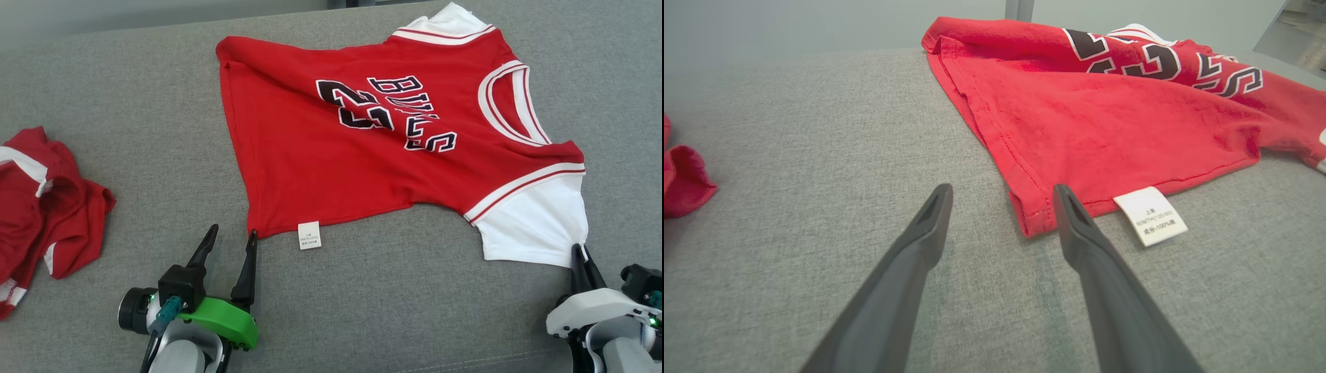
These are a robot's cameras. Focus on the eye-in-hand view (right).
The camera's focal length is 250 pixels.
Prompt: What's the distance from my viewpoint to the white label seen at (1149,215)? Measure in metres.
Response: 0.13 metres.

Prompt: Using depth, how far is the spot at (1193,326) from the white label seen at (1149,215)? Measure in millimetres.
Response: 54 millimetres.

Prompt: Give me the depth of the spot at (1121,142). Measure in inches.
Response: 7 inches.

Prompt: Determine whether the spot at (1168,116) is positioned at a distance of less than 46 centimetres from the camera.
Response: Yep.

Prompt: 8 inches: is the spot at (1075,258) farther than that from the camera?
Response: Nope.

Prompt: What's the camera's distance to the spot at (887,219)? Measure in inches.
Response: 5 inches.

